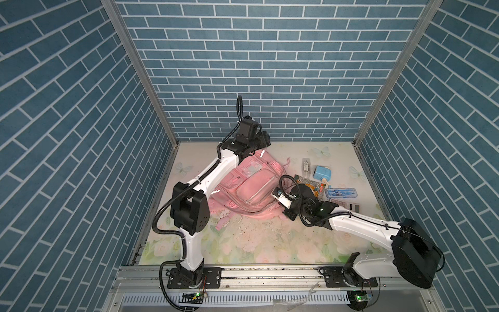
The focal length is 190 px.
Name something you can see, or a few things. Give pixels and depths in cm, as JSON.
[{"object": "clear plastic eraser case", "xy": [306, 162], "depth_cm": 111.6}, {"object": "blue geometry set case", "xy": [332, 193], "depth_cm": 99.1}, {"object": "blue pencil sharpener", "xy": [320, 172], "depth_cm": 102.5}]
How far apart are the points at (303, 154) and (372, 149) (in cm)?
40.2
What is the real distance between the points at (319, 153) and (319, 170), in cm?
18.5
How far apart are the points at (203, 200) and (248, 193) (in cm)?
47.5
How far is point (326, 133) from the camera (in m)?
1.226
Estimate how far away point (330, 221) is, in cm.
58.8
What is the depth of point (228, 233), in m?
0.871
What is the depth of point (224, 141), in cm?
68.3
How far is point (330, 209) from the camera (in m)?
0.615
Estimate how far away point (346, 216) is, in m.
0.561
